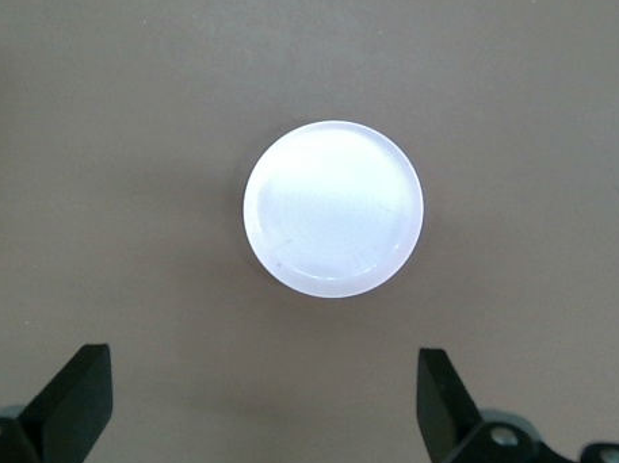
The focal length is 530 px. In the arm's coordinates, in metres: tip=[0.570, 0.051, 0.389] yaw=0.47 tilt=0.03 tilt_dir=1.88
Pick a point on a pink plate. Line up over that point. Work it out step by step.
Pink plate: at (333, 209)
Spot straight below the gripper: (288, 194)
Gap right in the image ≈ 0.047 m
Gap up in the image ≈ -0.016 m
Image right, in the arm's axes = (cos(yaw), sin(yaw)) = (cos(0.47), sin(0.47)) = (0.892, 0.453)
Image up, in the arm's axes = (-sin(yaw), cos(yaw)) = (-0.453, 0.892)
Move = gap right × image right + gap up × image up = 0.047 × (0.892, 0.453) + (-0.016) × (-0.453, 0.892) = (0.049, 0.007) m
Goal = tip + move = (0.570, 0.051) + (0.049, 0.007) = (0.619, 0.058) m
Length of the move = √(0.049² + 0.007²) = 0.049 m
Lined up to begin with (within 0.02 m)? 0.049 ≥ 0.02, so no
